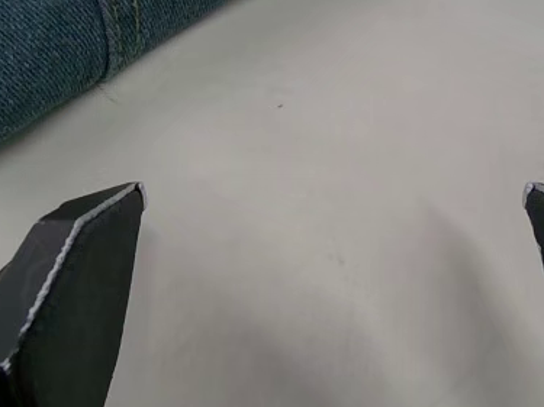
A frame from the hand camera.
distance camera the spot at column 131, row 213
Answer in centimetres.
~9.9 cm
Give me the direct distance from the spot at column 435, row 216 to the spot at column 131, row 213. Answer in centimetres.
~7.2 cm
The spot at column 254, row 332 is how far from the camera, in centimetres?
~12.1 cm
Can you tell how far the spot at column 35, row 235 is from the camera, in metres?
~0.076 m
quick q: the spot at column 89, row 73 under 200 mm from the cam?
yes
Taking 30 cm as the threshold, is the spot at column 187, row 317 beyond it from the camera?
no
